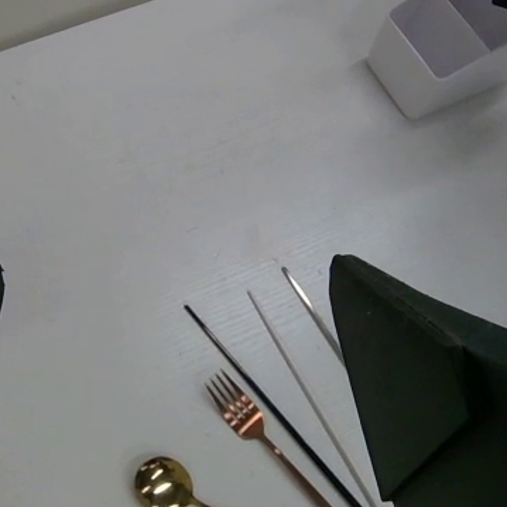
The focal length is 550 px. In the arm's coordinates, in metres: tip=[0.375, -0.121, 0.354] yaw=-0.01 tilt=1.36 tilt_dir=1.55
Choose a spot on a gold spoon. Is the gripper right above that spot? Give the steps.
Gold spoon: at (163, 485)
Going straight down, the gripper lands at: (163, 415)
Offset right in the picture ≈ 0.000 m
Offset up in the picture ≈ -0.052 m
Picture right, in the arm's axes = (cos(yaw), sin(yaw)) = (cos(-0.01), sin(-0.01)) = (1.000, -0.010)
Picture up, in the arm's axes = (-sin(yaw), cos(yaw)) = (0.010, 1.000)
Move = offset right * picture right + offset up * picture up = 0.000 * (1.000, -0.010) + (-0.052) * (0.010, 1.000) = (-0.001, -0.052) m
Goal = tip + move = (0.375, -0.121) + (-0.001, -0.052) = (0.374, -0.173) m
Length of the move = sqrt((-0.001)^2 + (-0.052)^2) = 0.052 m
Lined up (within 0.02 m)? 0.052 >= 0.02, so no
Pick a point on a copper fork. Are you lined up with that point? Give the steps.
Copper fork: at (243, 413)
Going straight down, the gripper lands at: (163, 415)
Offset right in the picture ≈ 0.065 m
Offset up in the picture ≈ 0.001 m
Picture right, in the arm's axes = (cos(yaw), sin(yaw)) = (cos(-0.01), sin(-0.01)) = (1.000, -0.010)
Picture up, in the arm's axes = (-sin(yaw), cos(yaw)) = (0.010, 1.000)
Move = offset right * picture right + offset up * picture up = 0.065 * (1.000, -0.010) + 0.001 * (0.010, 1.000) = (0.065, 0.000) m
Goal = tip + move = (0.375, -0.121) + (0.065, 0.000) = (0.440, -0.121) m
Length of the move = sqrt(0.065^2 + 0.000^2) = 0.065 m
Lined up (within 0.02 m)? 0.065 >= 0.02, so no
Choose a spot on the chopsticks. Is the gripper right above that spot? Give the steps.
Chopsticks: at (274, 410)
Going straight down, the gripper lands at: (163, 415)
Offset right in the picture ≈ 0.091 m
Offset up in the picture ≈ 0.003 m
Picture right, in the arm's axes = (cos(yaw), sin(yaw)) = (cos(-0.01), sin(-0.01)) = (1.000, -0.010)
Picture up, in the arm's axes = (-sin(yaw), cos(yaw)) = (0.010, 1.000)
Move = offset right * picture right + offset up * picture up = 0.091 * (1.000, -0.010) + 0.003 * (0.010, 1.000) = (0.091, 0.002) m
Goal = tip + move = (0.375, -0.121) + (0.091, 0.002) = (0.466, -0.119) m
Length of the move = sqrt(0.091^2 + 0.002^2) = 0.091 m
Lined up (within 0.02 m)? 0.091 >= 0.02, so no
